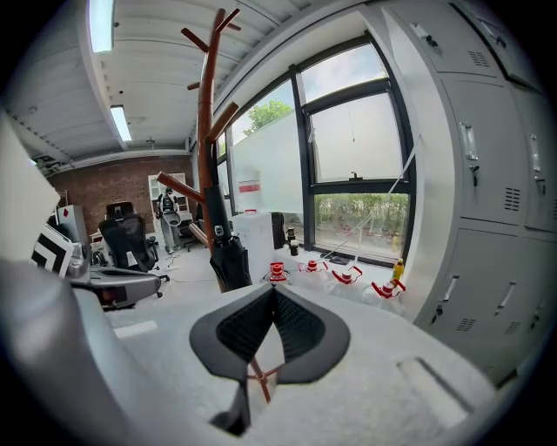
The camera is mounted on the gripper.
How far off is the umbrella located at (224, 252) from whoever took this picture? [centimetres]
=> The camera is 20.9 centimetres from the umbrella located at (224, 252).
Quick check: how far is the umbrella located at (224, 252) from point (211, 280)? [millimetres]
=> It comes to 1708 millimetres.
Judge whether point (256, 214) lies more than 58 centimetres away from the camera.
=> Yes.
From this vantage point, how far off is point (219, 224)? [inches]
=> Depth: 8.2 inches.
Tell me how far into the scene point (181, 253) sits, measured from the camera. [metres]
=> Its depth is about 2.367 metres.
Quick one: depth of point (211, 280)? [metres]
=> It's roughly 1.543 metres from the lens.
